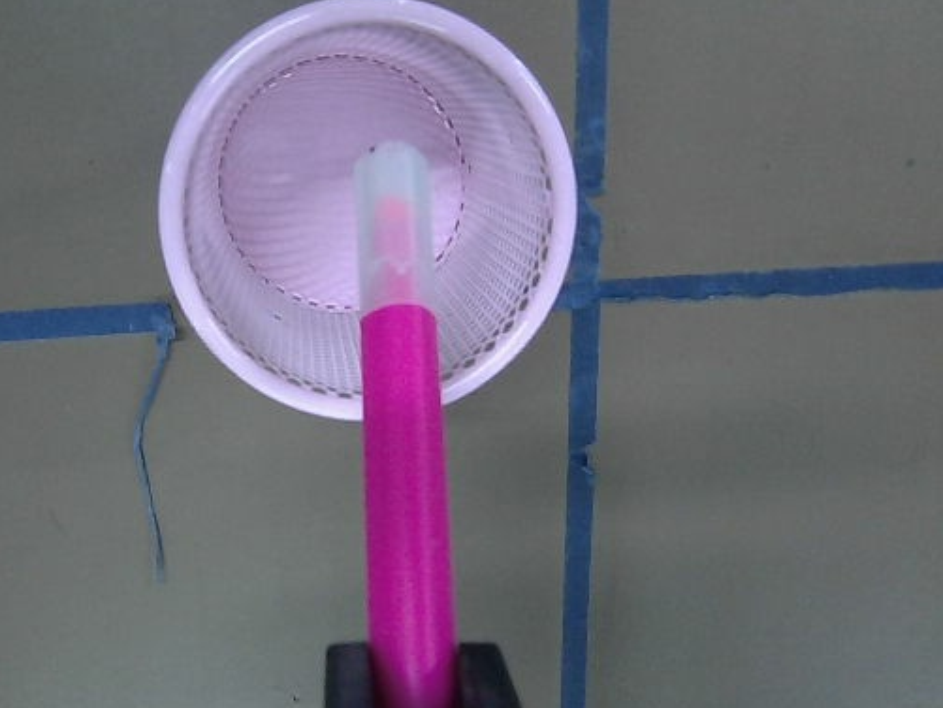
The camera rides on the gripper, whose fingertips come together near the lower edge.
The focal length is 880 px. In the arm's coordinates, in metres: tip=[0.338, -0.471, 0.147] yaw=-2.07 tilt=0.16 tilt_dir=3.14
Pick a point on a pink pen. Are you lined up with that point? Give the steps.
Pink pen: pixel (413, 639)
Where the gripper would land: (412, 699)
Error right in the picture ≈ -0.002 m
Error up in the picture ≈ 0.017 m
Picture right, in the arm's axes = (cos(yaw), sin(yaw)) = (cos(-2.07), sin(-2.07)) = (-0.479, -0.878)
Picture up, in the arm's axes = (-sin(yaw), cos(yaw)) = (0.878, -0.479)
Move = error right * picture right + error up * picture up = -0.002 * (-0.479, -0.878) + 0.017 * (0.878, -0.479) = (0.016, -0.006) m
Target = tip + move = (0.338, -0.471) + (0.016, -0.006) = (0.354, -0.477) m
Length of the move = sqrt(0.016^2 + (-0.006)^2) = 0.017 m
Lined up (within 0.02 m)? 0.017 < 0.02, so yes
